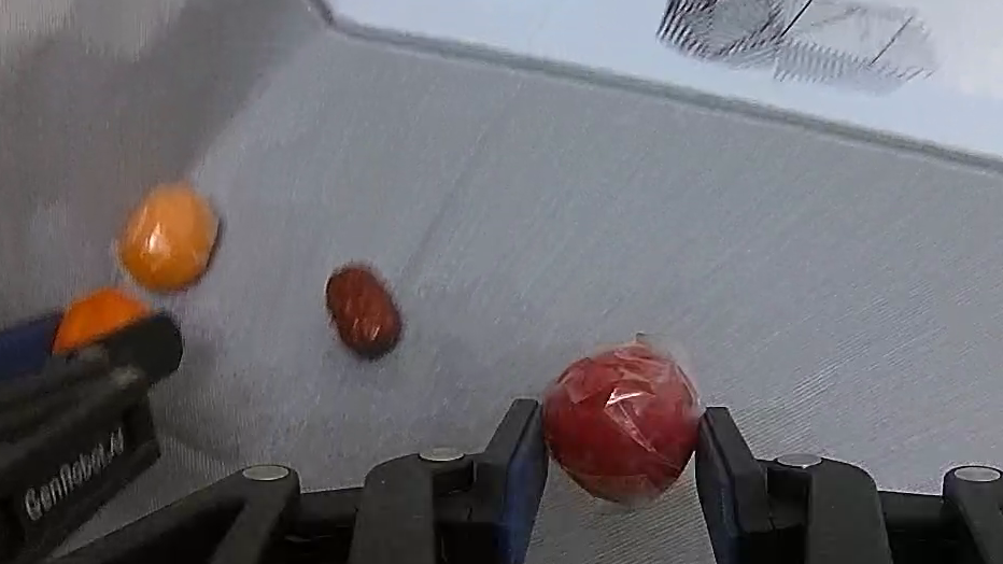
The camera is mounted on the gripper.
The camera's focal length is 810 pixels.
Seen by the camera, which item is not farther left, the dark dried fruit @ (363,312) or the red plastic-wrapped fruit @ (620,414)?
[a] the red plastic-wrapped fruit
[b] the dark dried fruit
Answer:
a
To bring the red plastic-wrapped fruit @ (620,414) horizontally closer to the dark dried fruit @ (363,312), is moving it rightward in the image the wrong way?
[a] yes
[b] no
Answer:
a
